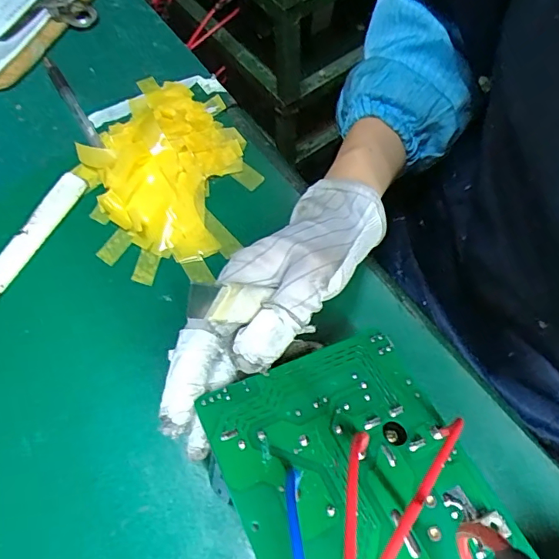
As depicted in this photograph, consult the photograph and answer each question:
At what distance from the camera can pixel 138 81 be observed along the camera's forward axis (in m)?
0.412

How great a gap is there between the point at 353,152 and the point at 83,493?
0.870ft

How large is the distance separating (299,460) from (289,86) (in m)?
0.472

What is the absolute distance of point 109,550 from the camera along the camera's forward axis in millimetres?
259

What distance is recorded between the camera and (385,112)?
1.060 feet

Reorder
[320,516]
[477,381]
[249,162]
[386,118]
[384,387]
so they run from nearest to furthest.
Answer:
1. [320,516]
2. [384,387]
3. [477,381]
4. [386,118]
5. [249,162]

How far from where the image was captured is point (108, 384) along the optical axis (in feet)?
0.975

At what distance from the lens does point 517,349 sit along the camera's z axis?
0.338 m

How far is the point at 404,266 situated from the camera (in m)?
0.395

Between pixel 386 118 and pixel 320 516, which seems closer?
pixel 320 516

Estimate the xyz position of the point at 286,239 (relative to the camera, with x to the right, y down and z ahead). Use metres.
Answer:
(0.003, -0.021, 0.251)

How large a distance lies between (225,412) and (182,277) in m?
0.132

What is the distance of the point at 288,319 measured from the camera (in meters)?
0.234

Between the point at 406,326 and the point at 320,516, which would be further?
the point at 406,326

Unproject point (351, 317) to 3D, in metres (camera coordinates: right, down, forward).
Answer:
(0.048, 0.025, 0.314)

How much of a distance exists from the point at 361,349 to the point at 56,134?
0.310 m

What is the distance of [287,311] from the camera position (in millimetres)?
235

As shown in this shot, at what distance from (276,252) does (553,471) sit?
20.1 cm

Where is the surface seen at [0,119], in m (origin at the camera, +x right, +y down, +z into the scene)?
(-0.236, -0.135, 0.401)

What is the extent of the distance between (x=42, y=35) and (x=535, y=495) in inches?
20.78

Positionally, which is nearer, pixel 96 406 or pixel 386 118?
pixel 96 406

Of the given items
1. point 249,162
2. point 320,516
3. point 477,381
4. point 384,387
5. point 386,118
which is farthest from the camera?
point 249,162

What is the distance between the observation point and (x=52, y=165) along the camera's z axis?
1.233ft
